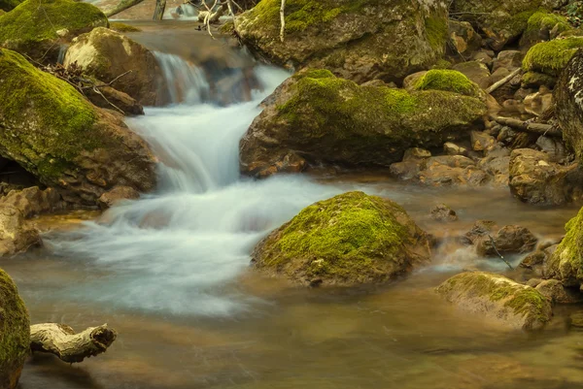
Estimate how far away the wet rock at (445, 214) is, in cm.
867.2
